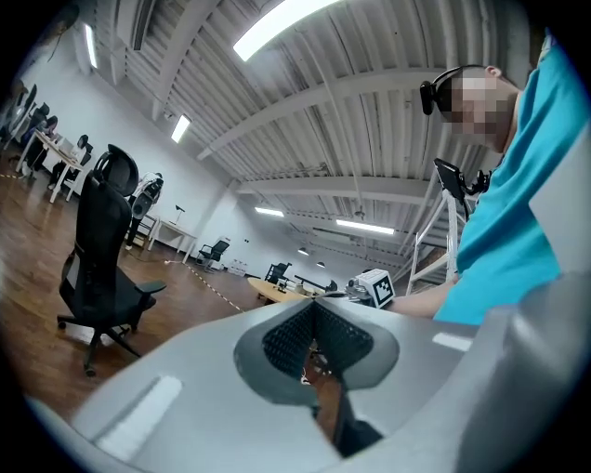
What's the range from the camera to the spot at pixel 385,294 in mm?
Answer: Roughly 271mm
How far is the spot at pixel 345,350 from where the picture was taken in mm?
Answer: Roughly 66mm
What is the distance between the camera and the spot at pixel 294,344 in mm?
Answer: Roughly 75mm
what is distance between the spot at pixel 385,294 and the spot at pixel 335,320
I need it in mm.
Answer: Roughly 274mm
Looking from the camera, how much further away is the spot at pixel 358,298 than the spot at pixel 337,337 in mm?
Answer: Roughly 211mm
Guess how far the spot at pixel 335,320 is from the lens. I need it in mm.
Answer: Roughly 76mm
dist the spot at pixel 348,326 to the spot at pixel 358,298 in mm?
Answer: Roughly 260mm
What depth would a depth sensor at the camera report for the spot at pixel 348,326 in mm?
Answer: Roughly 67mm
